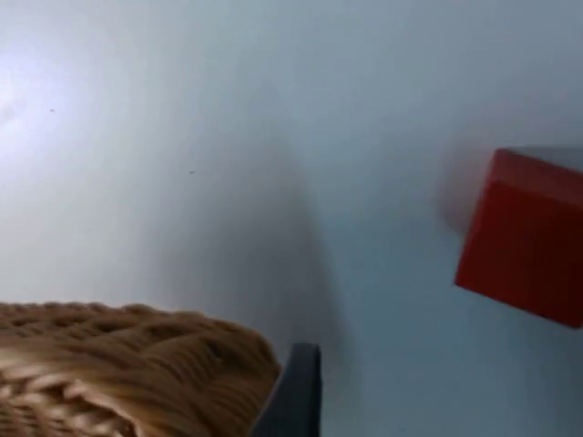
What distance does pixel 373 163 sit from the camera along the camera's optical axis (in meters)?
0.273

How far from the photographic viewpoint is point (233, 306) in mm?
347

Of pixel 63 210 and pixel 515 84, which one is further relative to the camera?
pixel 63 210

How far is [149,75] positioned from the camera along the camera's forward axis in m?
0.305

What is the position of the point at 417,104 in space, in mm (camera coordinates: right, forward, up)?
(58, 255, 60)

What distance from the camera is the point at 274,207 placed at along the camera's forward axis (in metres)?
0.306

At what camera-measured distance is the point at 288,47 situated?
0.269 metres

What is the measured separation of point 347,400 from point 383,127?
0.556 ft

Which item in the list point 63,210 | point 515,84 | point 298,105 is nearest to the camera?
point 515,84

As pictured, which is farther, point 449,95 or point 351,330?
point 351,330

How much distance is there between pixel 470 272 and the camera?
22.3cm

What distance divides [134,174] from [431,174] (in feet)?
0.580

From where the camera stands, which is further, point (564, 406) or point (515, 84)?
point (564, 406)

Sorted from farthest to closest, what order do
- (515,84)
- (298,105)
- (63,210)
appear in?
(63,210), (298,105), (515,84)

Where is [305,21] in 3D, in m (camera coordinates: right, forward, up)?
(0.007, 0.262, 0.100)

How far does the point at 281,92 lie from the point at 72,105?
0.139 m

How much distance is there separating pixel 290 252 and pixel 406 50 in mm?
124

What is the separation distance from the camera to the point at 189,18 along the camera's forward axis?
28.3cm

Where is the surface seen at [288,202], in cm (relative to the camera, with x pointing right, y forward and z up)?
(-0.1, 30.1, 1.7)

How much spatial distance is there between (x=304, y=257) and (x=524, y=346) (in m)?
0.120

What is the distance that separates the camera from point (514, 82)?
235 mm

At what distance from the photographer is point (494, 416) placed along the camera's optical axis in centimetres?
29.9

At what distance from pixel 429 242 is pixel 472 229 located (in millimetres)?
57
